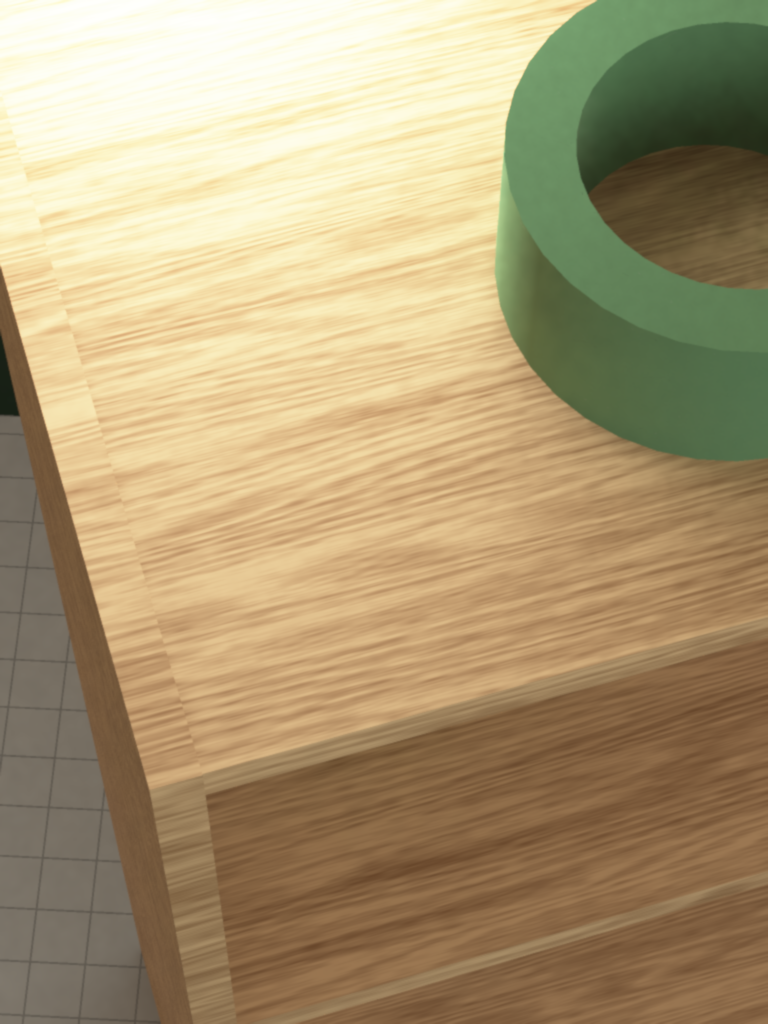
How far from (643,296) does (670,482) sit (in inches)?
2.09

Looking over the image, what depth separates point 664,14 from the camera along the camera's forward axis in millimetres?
609

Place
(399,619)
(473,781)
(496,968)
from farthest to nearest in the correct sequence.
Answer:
(496,968) → (473,781) → (399,619)

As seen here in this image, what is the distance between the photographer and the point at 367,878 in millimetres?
749

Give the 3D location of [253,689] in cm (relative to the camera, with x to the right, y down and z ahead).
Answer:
(-2.9, 4.0, 57.6)

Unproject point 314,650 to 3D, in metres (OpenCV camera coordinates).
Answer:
(-0.016, 0.031, 0.581)

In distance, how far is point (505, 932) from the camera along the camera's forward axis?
0.74 meters

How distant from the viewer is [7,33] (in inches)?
26.21

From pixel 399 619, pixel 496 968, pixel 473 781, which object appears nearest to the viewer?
pixel 399 619

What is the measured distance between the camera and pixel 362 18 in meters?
0.67

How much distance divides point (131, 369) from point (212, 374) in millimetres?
20

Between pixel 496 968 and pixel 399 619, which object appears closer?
pixel 399 619

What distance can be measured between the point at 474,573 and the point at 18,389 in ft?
0.77

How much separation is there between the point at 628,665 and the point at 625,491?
0.140ft

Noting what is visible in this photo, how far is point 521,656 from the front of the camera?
1.905 feet

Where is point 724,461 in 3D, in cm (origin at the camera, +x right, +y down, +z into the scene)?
(8.0, -1.2, 60.6)

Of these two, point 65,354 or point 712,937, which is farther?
point 712,937

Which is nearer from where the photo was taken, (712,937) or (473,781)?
(473,781)

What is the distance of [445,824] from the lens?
2.484ft

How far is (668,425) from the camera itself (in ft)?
1.96

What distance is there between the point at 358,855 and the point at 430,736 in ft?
0.14

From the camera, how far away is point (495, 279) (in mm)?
630

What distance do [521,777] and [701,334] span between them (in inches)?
9.18
